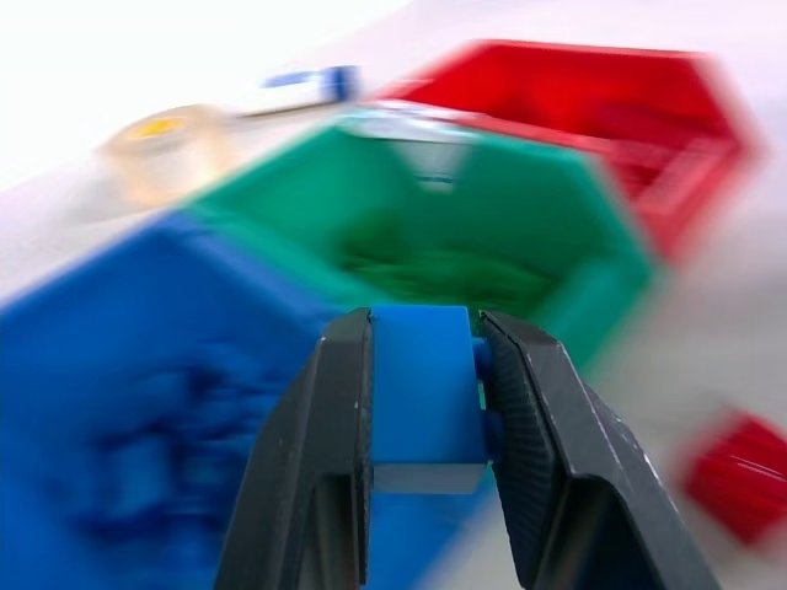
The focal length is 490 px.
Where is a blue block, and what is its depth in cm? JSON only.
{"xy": [427, 424], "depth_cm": 8.3}
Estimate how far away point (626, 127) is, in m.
0.30
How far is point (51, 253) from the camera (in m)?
0.42
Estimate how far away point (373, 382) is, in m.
0.09
